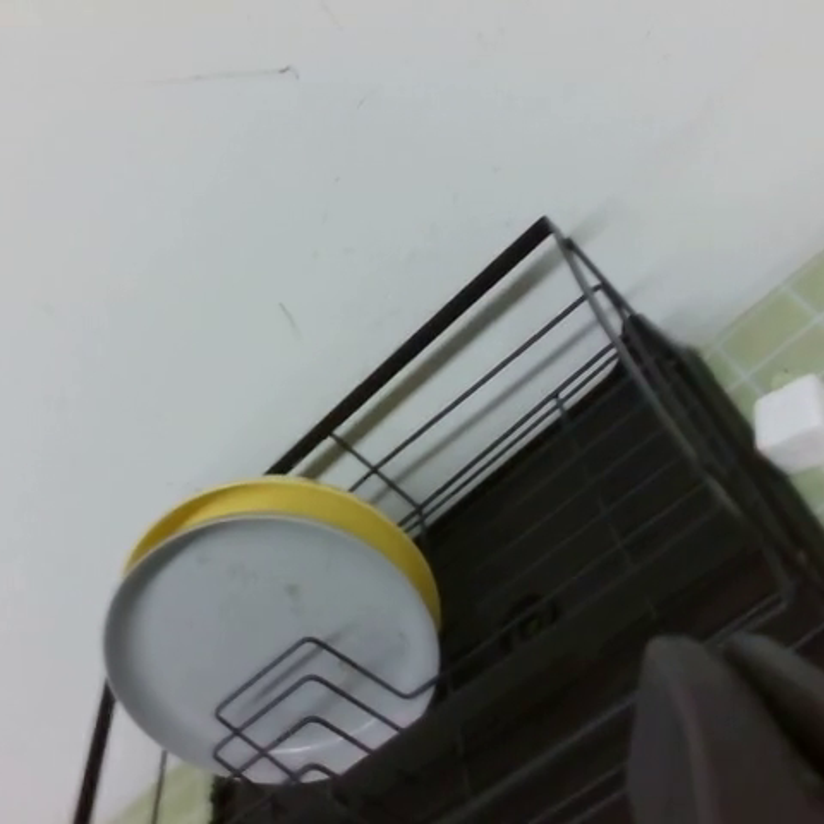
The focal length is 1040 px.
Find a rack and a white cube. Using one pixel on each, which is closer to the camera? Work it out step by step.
Rack: at (617, 515), depth ~ 59.6 cm
White cube: at (804, 430), depth ~ 51.8 cm
Depths: 51.8 < 59.6
Closer to the camera: white cube
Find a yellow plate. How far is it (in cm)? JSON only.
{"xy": [277, 493], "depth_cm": 58.3}
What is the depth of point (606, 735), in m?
0.482
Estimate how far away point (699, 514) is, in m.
0.545
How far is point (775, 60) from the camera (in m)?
0.600
